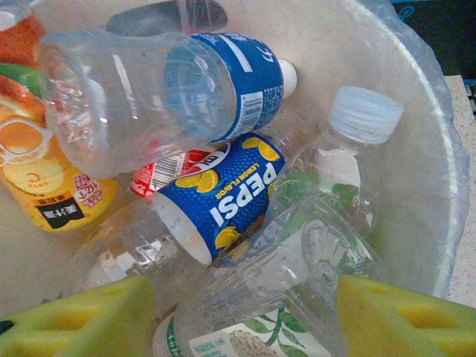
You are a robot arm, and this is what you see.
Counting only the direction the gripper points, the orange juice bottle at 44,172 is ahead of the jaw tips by 8 centimetres.
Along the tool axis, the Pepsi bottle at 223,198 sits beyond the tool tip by 8 centimetres.
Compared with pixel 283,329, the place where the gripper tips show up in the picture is higher.
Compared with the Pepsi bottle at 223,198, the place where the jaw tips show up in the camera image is lower.
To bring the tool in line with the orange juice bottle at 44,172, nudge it left.
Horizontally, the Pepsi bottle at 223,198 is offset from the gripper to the left.
